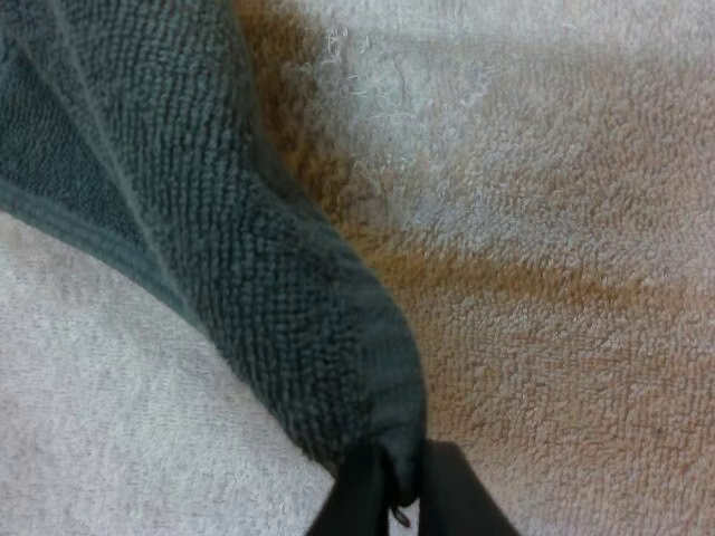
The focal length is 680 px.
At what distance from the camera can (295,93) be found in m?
0.204

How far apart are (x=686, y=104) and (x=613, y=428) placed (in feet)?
0.322

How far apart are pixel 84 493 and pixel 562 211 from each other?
179 mm

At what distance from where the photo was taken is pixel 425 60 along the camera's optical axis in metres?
0.201

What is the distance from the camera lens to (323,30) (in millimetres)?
202

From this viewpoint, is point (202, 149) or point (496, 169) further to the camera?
point (496, 169)

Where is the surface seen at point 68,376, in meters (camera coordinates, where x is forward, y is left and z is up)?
(0.222, 0.096, -0.032)

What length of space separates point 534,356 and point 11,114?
166mm

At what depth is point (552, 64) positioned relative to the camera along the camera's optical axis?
0.651ft

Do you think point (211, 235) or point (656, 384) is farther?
point (656, 384)

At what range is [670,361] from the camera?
0.206 m

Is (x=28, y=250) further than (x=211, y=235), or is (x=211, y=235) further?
(x=28, y=250)

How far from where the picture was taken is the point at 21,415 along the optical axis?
0.223m

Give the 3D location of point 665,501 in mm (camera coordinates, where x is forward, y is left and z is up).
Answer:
(211, -92, -69)

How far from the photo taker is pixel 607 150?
200mm

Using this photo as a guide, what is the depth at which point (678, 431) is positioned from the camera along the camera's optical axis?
0.208m

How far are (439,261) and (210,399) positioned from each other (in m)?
0.087
